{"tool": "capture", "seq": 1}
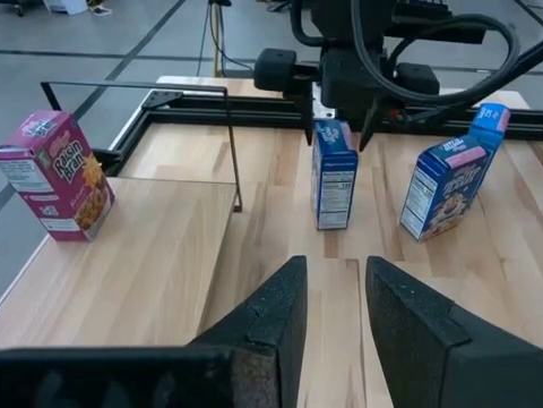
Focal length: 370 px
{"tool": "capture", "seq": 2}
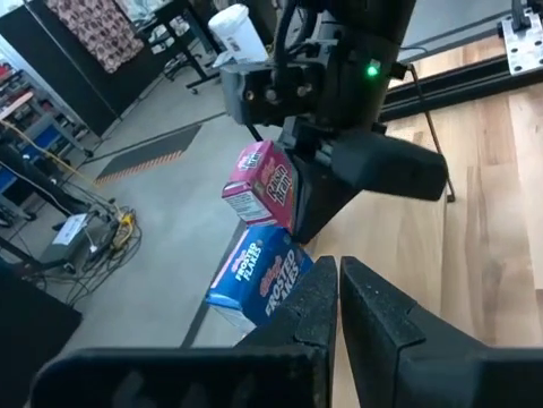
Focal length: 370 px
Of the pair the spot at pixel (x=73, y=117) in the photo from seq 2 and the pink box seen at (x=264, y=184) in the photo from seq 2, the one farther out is the spot at pixel (x=73, y=117) in the photo from seq 2.
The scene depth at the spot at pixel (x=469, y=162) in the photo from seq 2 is 17.5 in.
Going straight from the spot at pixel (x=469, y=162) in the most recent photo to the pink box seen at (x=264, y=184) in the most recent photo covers 10.6 in.
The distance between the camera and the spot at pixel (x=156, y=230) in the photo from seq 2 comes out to 106.1 in.
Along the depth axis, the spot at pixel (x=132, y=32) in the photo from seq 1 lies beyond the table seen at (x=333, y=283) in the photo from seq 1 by 112.9 in.
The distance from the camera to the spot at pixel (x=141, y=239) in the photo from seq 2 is 107.2 in.
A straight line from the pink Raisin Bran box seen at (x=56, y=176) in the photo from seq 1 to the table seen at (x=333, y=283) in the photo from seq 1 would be 12.0 in long.
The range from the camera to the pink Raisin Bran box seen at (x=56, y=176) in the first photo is 14.5 in.
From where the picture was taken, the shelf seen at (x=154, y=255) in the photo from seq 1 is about 16.0 in away.
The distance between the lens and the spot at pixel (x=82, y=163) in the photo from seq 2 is 197.6 in.
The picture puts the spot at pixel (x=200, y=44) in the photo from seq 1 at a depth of 120.4 in.
